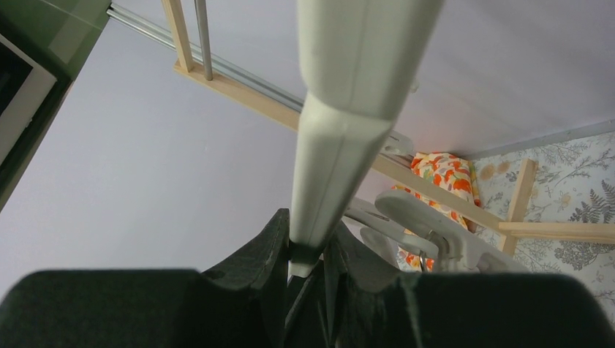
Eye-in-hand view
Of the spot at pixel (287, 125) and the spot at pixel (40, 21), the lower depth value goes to the spot at pixel (287, 125).
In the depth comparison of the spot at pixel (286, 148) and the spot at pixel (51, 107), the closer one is the spot at pixel (286, 148).
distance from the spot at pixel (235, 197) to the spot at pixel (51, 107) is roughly two hundred three centimetres
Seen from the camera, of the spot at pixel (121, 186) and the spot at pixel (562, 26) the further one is the spot at pixel (121, 186).
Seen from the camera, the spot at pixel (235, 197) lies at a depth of eighty-three centimetres.
